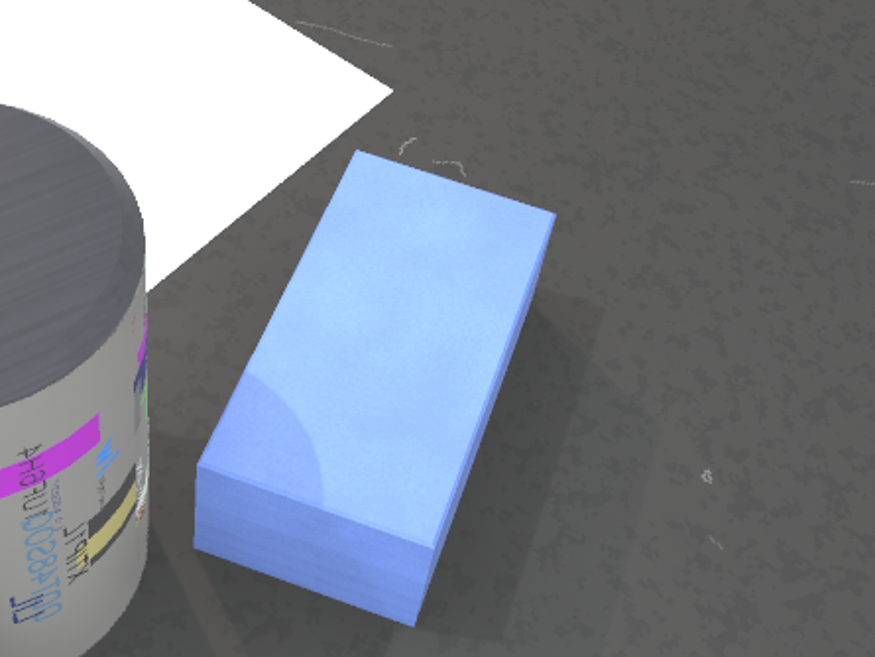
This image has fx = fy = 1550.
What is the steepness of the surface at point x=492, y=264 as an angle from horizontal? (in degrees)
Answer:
approximately 0 degrees
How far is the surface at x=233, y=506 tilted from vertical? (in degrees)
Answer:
approximately 0 degrees
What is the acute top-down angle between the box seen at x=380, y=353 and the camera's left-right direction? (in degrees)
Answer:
approximately 73 degrees
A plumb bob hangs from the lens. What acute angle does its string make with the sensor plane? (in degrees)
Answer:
approximately 51 degrees
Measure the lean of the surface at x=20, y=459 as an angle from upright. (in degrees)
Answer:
approximately 0 degrees
